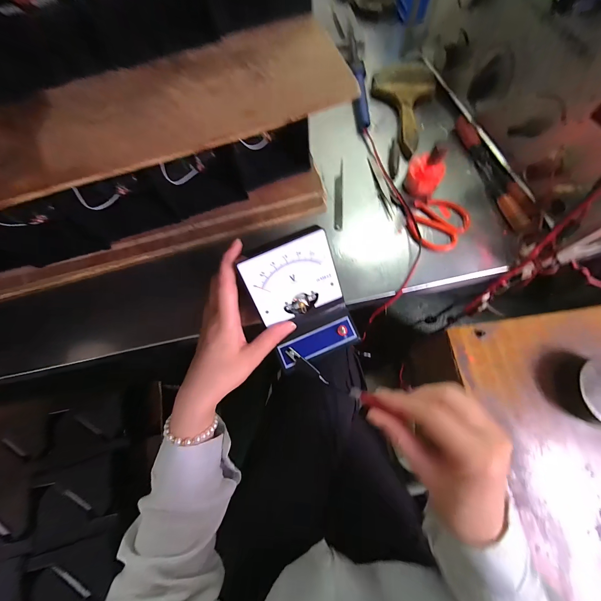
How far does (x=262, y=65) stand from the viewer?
26.1 centimetres

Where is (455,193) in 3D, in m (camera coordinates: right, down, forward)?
(0.248, -0.171, 0.427)

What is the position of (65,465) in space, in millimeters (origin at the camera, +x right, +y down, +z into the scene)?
(-401, 281, 453)

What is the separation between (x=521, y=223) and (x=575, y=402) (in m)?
0.282

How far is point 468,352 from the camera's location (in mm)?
420

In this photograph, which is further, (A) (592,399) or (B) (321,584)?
(A) (592,399)

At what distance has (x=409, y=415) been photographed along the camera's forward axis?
0.718ft

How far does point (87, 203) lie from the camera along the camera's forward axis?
1.028 feet

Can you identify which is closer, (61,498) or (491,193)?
(491,193)

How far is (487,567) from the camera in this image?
0.663ft

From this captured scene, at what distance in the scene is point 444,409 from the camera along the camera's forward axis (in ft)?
0.693

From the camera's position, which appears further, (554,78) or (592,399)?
(592,399)

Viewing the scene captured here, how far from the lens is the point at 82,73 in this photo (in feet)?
1.019

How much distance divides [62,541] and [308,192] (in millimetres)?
658

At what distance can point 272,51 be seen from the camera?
0.876 feet

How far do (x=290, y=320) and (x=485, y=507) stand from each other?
220 mm

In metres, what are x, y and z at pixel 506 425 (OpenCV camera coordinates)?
(0.295, 0.179, 0.381)

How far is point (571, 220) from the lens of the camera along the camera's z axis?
27.6 centimetres

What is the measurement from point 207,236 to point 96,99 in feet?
0.550

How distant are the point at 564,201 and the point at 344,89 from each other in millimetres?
271

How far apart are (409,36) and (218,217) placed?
1.429 feet

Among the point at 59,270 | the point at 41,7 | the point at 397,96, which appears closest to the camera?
the point at 41,7

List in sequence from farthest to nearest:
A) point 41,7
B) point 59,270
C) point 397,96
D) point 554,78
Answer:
point 397,96, point 59,270, point 554,78, point 41,7
